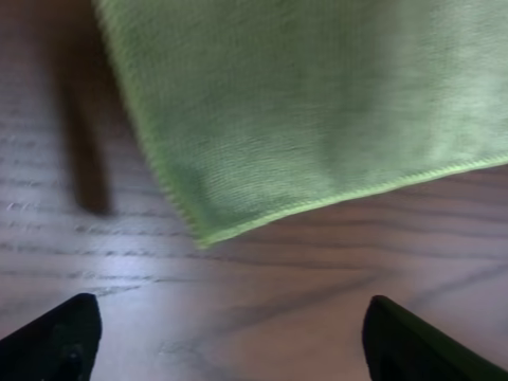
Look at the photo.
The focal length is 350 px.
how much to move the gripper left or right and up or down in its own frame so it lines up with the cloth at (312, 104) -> Go 3.0 cm to the right and 4.7 cm up.
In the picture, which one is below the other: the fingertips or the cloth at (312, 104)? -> In the picture, the fingertips are below the cloth at (312, 104).
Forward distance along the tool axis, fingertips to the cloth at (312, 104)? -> About 5.0 cm.
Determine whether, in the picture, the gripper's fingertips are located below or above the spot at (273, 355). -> The gripper's fingertips appear above the spot at (273, 355) in the picture.
